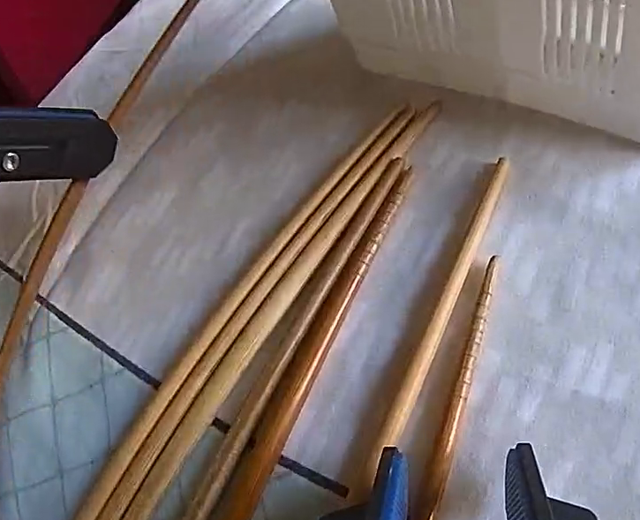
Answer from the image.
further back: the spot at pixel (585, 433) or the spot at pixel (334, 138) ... the spot at pixel (334, 138)
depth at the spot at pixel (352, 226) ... 17.3 centimeters
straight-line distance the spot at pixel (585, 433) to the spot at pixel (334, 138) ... 13.6 centimeters
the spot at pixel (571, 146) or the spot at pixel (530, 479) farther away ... the spot at pixel (571, 146)
